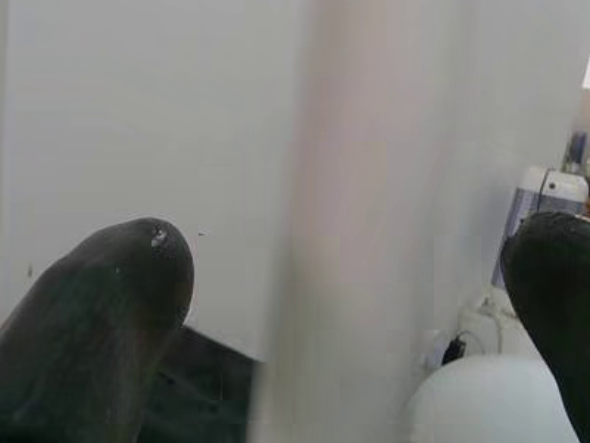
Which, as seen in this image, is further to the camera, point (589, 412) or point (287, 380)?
point (287, 380)

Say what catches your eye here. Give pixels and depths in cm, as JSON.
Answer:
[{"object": "leg", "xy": [339, 228], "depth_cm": 9.8}]

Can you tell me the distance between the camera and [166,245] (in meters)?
0.090

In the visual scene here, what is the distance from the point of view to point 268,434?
0.103 metres

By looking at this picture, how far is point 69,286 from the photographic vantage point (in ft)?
0.225

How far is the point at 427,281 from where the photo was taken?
10.4cm

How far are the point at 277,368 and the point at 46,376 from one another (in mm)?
49

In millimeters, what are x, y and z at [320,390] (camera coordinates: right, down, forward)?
(4, 28, 98)

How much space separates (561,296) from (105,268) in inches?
2.41

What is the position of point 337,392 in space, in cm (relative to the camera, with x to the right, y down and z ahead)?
(0.7, 2.8, 9.8)

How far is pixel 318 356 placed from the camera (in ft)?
0.323

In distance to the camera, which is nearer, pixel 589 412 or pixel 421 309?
pixel 589 412

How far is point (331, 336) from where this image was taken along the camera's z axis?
9.8cm

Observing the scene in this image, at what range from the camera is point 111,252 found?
0.078 meters

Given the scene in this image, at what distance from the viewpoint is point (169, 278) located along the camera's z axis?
88 millimetres

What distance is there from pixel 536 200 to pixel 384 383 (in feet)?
3.024
